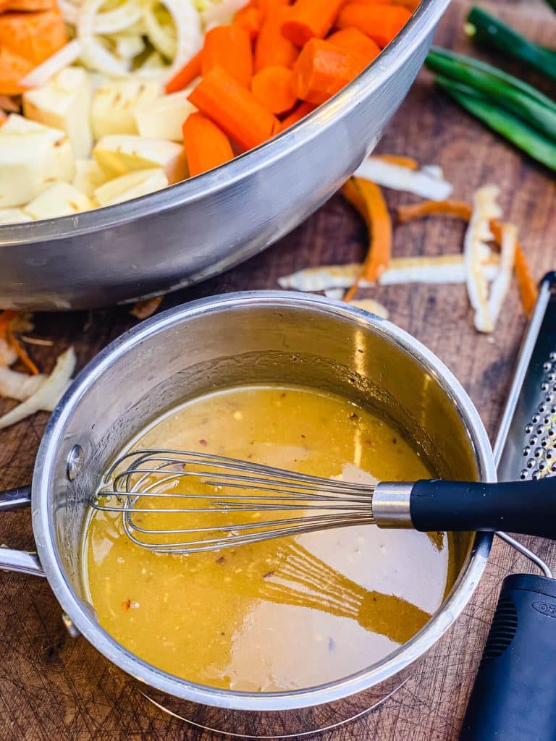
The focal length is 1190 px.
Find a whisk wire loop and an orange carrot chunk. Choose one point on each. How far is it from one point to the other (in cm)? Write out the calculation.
Whisk wire loop: at (223, 500), depth ~ 45.0 cm
Orange carrot chunk: at (234, 109), depth ~ 47.8 cm
Gap in the image plane ~ 15.4 cm
Depth gap = 47.8 - 45.0 = 2.8 cm
Distance = sqrt(gap in the image plane**2 + depth gap**2) = sqrt(15.4**2 + 2.8**2) = 15.7 cm
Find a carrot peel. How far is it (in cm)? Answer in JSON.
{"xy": [374, 226], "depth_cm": 53.3}
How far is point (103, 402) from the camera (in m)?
0.448
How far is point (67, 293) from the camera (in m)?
0.463
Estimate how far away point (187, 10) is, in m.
0.531
